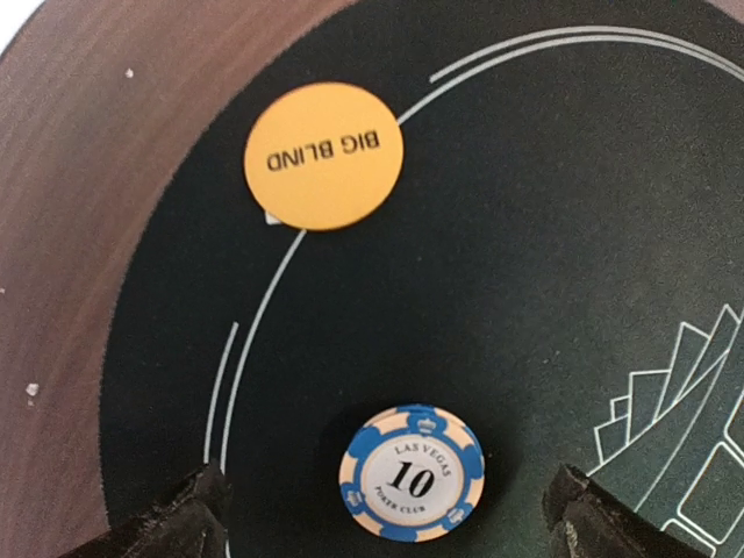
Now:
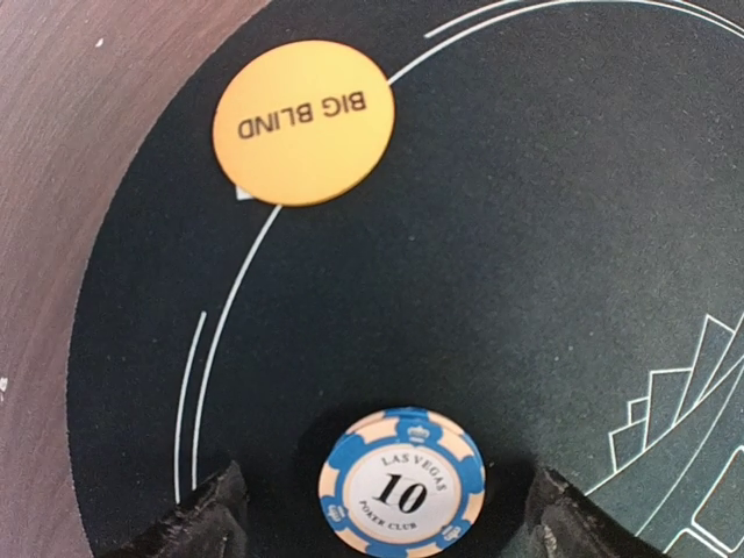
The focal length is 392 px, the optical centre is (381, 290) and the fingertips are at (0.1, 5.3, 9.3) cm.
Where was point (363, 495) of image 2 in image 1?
[378, 481]
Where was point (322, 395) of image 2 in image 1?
[342, 394]
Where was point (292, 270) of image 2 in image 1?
[315, 286]
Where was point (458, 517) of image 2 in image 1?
[462, 501]
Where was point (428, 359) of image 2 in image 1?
[434, 363]
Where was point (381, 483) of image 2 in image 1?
[394, 470]
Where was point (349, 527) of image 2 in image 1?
[365, 511]
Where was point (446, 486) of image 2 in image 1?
[451, 472]
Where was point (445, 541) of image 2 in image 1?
[451, 523]
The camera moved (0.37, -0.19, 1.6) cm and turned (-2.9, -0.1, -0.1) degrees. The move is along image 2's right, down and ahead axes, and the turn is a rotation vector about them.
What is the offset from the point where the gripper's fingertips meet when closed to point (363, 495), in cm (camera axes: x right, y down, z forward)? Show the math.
Match in image 1: (378, 481)
Lens distortion: large, but it mostly cancels out here
With the camera's turn undone = (378, 481) rotated by (2.9, 0.1, 0.1) degrees = (378, 457)
Disparity in y = 457 − 495 = -38 px
Pixels from centre = 457 − 290 = 167 px
Depth = (focal length × move down − pixels from centre × move ahead) / disparity = (392 × (-0.19) − 167 × 1.6) / (-38) = (-74.48 − 267.2) / (-38) = -341.68 / (-38) = 9.0 cm
Right of the camera ≈ -0.5 cm
Down from the camera ≈ 5.2 cm
Offset = (right, down, depth) − fingertips = (-0.5, 5.2, 9.0) − (0.1, 5.3, 9.3) = (-0.6, -0.1, -0.3) cm
Between the fingers? yes
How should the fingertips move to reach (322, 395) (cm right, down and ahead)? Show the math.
Match in image 1: (342, 394)
Lens distortion: small
With the camera's turn undone = (342, 394) rotated by (2.9, 0.1, 0.1) degrees = (343, 373)
Disparity in y = 373 − 395 = -22 px
Pixels from centre = 373 − 290 = 83 px
Depth = (focal length × move down − pixels from centre × move ahead) / disparity = (392 × (-0.19) − 83 × 1.6) / (-22) = (-74.48 − 132.8) / (-22) = -207.28 / (-22) = 9.4 cm
Right of the camera = (x − centre x) × depth / focal length = (322 − 381) × 9.4 / 392 = -1.4 cm
Down from the camera = (y − centre y) × depth / focal length = (395 − 290) × 9.4 / 392 = 2.5 cm
Offset = (right, down, depth) − fingertips = (-1.4, 2.5, 9.4) − (0.1, 5.3, 9.3) = (-1.5, -2.8, 0.1) cm
Between the fingers? no
